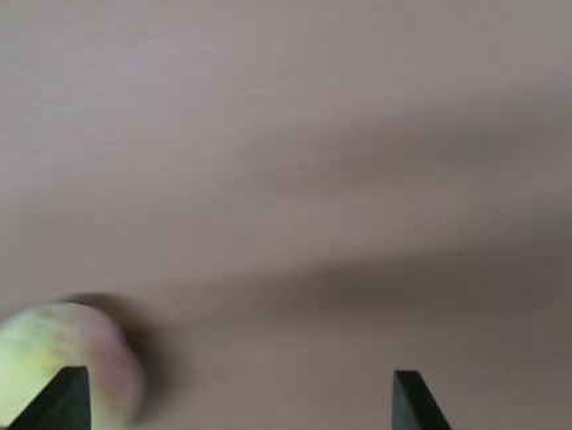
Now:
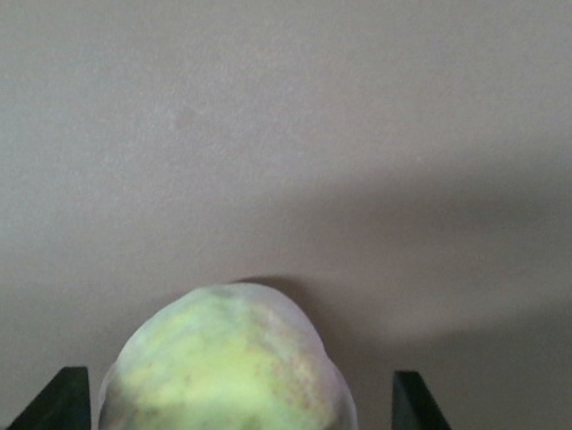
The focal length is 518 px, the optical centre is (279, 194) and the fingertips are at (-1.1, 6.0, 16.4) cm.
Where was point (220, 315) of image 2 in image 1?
[37, 332]
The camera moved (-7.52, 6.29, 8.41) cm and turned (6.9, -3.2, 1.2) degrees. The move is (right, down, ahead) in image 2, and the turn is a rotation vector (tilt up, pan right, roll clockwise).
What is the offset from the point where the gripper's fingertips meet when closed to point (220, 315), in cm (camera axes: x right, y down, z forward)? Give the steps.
Same point in image 1: (37, 332)
Lens distortion: small
Corrected for the turn = (37, 332) rotated by (-6.9, 3.2, -1.2) degrees = (66, 402)
Disparity in x = 66 - 220 = -154 px
Pixels from centre = 66 - 279 = -213 px
Depth = (focal length * move right - pixels from centre * move ahead) / disparity = (518 * (-7.52) - (-213) * 8.41) / (-154) = (-3895.36 - (-1791.33)) / (-154) = -2104.03 / (-154) = 13.7 cm
Right of the camera = (x - centre x) * depth / focal length = (220 - 279) * 13.7 / 518 = -1.6 cm
Down from the camera = (y - centre y) * depth / focal length = (315 - 194) * 13.7 / 518 = 3.2 cm
From the fingertips = (right, down, depth) - fingertips = (-1.6, 3.2, 13.7) - (-1.1, 6.0, 16.4) = (-0.5, -2.8, -2.7) cm
If I closed now, would that point be between the fingertips? no
